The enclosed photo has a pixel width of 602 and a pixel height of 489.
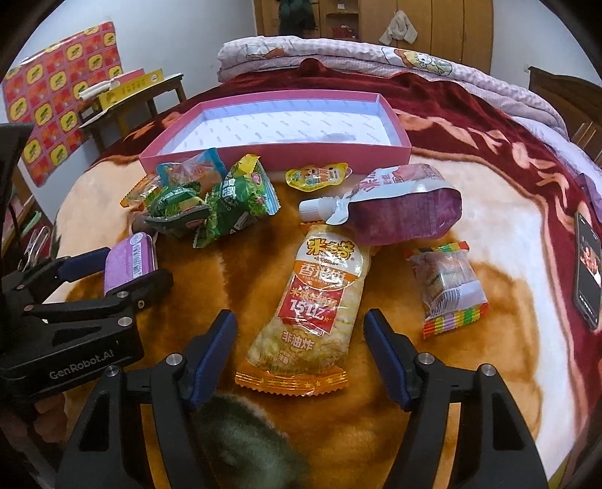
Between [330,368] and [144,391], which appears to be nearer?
[144,391]

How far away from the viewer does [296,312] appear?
10.3cm

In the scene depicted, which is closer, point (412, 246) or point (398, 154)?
point (412, 246)

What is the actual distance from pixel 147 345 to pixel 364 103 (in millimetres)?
365

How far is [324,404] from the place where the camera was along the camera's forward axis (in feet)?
0.30

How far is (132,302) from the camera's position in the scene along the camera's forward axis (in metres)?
0.10

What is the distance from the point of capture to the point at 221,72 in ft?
2.85

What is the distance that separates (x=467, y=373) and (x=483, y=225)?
0.469 ft

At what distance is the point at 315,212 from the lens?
15.5cm

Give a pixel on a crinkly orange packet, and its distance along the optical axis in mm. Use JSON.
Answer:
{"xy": [312, 309], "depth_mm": 103}

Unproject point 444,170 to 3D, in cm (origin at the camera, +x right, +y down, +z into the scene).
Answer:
(14.9, -8.5, 19.8)

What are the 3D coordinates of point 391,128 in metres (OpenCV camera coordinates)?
(0.102, -0.142, 0.224)

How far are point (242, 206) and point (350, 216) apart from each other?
0.07 metres

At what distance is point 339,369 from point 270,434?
4.7 centimetres

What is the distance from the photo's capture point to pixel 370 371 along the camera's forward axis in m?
0.10

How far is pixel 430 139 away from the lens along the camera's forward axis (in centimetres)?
24.0

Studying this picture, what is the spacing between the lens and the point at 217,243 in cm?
15.7

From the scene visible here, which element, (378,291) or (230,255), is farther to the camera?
(230,255)
